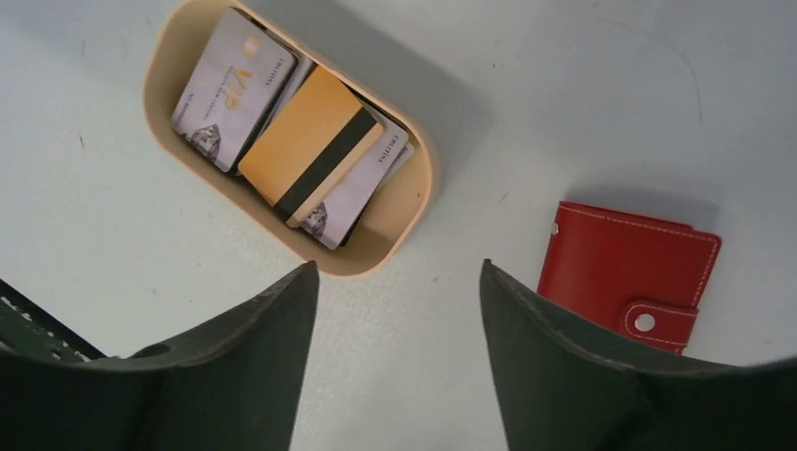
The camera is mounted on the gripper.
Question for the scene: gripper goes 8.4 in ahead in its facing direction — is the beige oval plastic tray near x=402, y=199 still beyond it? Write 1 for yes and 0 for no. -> 0
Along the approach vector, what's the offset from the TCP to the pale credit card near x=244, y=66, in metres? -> 0.146 m
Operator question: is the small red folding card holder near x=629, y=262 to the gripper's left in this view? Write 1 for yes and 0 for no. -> 0
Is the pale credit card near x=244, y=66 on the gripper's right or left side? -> left
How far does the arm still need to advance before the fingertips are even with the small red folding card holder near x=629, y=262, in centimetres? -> 3.6 cm
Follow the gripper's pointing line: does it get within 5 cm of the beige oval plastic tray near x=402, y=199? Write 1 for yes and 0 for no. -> 0
